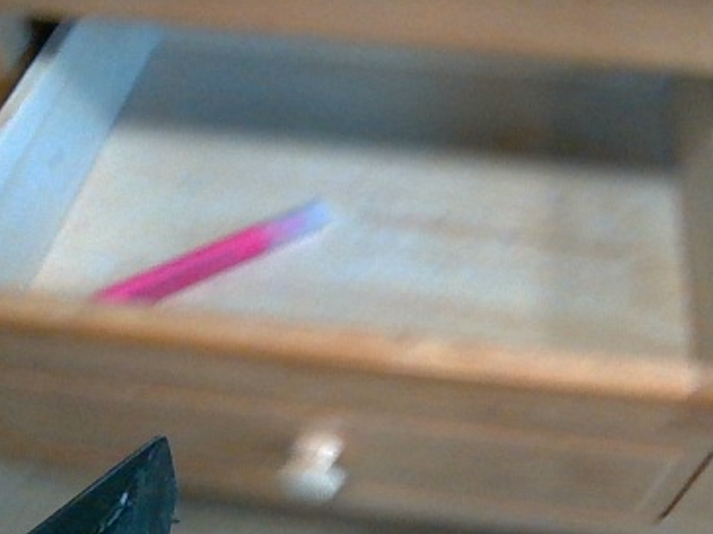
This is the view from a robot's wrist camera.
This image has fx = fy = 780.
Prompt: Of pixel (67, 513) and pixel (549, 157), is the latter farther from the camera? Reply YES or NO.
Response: YES

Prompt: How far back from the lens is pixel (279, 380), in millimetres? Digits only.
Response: 273

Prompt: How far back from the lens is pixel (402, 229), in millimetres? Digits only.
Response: 422

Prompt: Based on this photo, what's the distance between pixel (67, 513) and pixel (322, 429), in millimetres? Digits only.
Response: 220

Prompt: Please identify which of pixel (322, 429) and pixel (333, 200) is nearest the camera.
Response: pixel (322, 429)

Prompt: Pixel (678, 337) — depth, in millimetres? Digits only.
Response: 374

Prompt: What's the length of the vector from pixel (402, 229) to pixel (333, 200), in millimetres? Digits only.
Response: 43

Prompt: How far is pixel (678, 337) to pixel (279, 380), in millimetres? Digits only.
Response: 212

